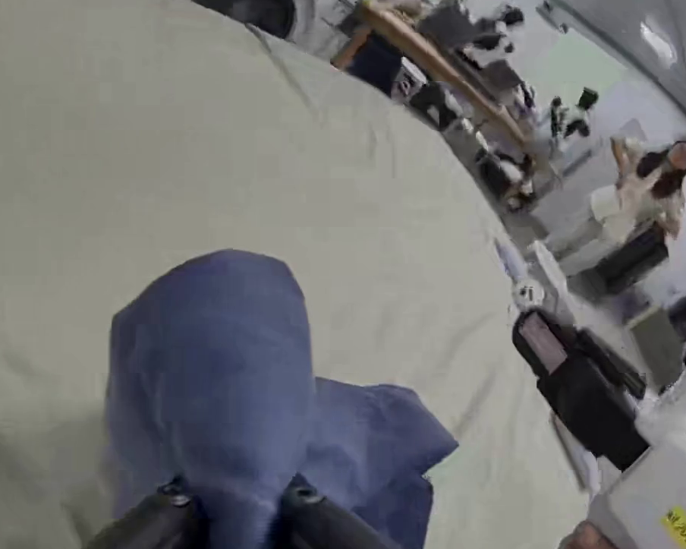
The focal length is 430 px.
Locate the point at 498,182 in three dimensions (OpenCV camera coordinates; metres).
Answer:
(1.535, -0.865, 4.029)

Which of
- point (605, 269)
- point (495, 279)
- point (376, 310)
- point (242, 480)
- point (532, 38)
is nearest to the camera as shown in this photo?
point (242, 480)

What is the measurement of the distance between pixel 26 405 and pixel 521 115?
2.63 metres

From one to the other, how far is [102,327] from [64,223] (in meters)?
0.09

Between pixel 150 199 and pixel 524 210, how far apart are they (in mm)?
4815

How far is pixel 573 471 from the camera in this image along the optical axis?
0.66 meters

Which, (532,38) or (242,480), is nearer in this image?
(242,480)

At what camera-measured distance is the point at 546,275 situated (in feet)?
6.30

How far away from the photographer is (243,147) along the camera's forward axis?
502 mm

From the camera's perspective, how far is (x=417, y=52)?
146.0 centimetres

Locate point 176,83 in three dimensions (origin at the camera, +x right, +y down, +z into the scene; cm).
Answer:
(-20.4, -25.0, 49.3)

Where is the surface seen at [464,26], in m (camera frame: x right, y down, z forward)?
(0.633, -1.152, 1.823)

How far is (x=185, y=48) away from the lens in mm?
579

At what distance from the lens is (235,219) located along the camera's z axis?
0.41 metres

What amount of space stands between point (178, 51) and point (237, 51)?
171 mm

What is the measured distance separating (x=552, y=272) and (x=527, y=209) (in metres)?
2.88

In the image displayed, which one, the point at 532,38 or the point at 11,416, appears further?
the point at 532,38

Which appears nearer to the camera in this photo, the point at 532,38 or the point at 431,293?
the point at 431,293

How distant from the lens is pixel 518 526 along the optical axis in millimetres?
461

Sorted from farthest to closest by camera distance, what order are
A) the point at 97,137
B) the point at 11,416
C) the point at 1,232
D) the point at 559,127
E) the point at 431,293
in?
1. the point at 559,127
2. the point at 431,293
3. the point at 97,137
4. the point at 1,232
5. the point at 11,416

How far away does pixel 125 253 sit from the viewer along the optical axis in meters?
0.30

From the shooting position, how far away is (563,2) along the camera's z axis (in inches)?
230.96

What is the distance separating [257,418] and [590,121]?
5195 millimetres
